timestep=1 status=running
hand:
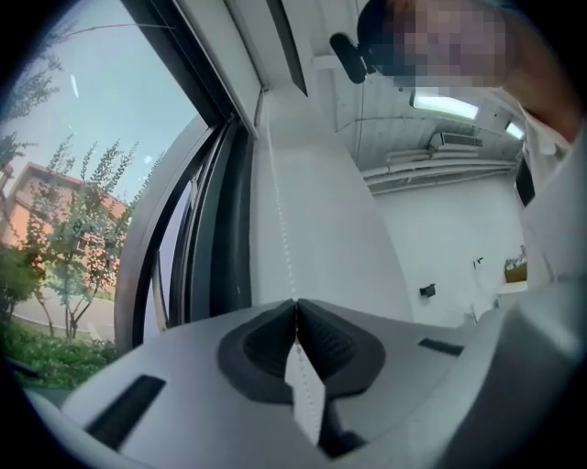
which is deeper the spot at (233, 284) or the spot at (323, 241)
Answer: The spot at (323, 241)
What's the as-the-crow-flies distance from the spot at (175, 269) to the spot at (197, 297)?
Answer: 113 mm
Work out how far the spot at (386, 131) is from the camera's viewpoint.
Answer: 1259 mm
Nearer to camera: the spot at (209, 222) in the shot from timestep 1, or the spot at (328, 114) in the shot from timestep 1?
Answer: The spot at (209, 222) in the shot from timestep 1
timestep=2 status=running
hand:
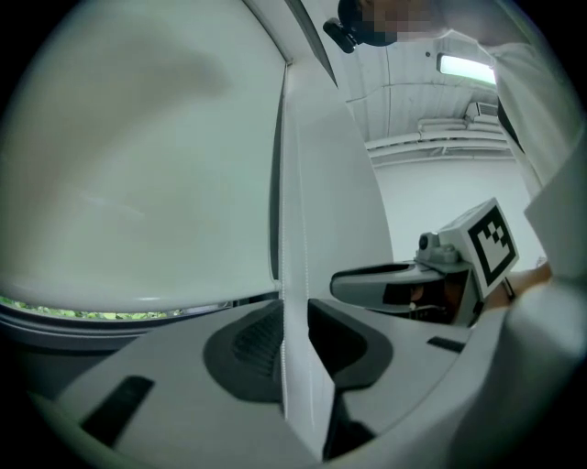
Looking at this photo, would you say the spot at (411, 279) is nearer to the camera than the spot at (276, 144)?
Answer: Yes
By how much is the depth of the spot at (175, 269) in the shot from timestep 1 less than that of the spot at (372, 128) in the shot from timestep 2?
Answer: 1148 mm
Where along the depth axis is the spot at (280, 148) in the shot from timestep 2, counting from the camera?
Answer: 384 mm
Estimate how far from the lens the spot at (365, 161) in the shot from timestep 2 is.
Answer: 258 mm
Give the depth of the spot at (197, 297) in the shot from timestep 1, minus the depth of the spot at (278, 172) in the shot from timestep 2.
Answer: -213 mm
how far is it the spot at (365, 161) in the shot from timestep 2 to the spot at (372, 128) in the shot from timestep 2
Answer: 1796 mm
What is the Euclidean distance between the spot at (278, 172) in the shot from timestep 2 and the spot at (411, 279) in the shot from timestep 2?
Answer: 361 mm
